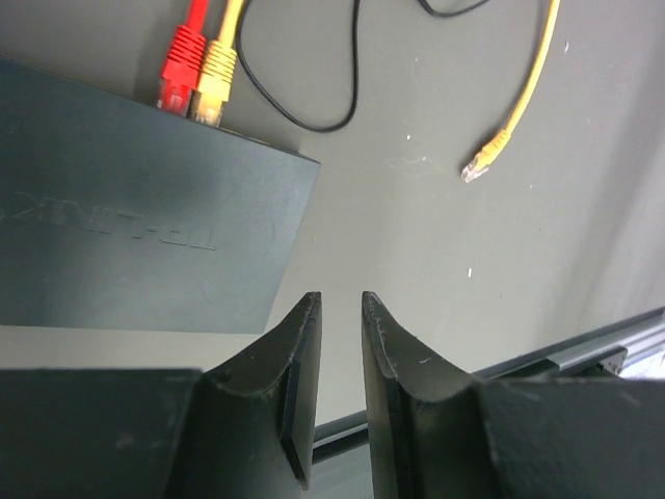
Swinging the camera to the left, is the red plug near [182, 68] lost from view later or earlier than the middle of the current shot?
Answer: later
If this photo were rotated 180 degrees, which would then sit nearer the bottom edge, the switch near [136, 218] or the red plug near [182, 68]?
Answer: the red plug
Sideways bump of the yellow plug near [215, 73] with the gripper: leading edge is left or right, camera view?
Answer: left
